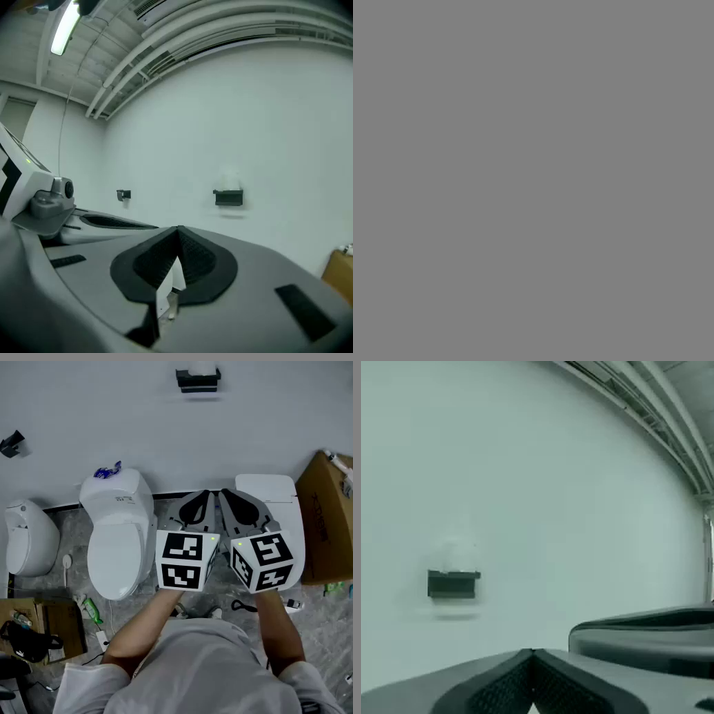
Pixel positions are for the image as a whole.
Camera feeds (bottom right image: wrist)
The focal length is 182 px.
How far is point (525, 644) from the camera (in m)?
0.80
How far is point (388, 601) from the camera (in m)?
0.53
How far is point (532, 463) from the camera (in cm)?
81.6
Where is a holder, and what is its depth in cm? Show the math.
Position in the image: (452, 583)
Opposite edges: (427, 584), (475, 585)
Span in the image = √((475 - 427)² + (585 - 584)²) = 48 px
Actual span ≈ 17.2 cm
Depth = focal length × actual span / span in the image = 182 × 17.2 / 48 = 65.2 cm
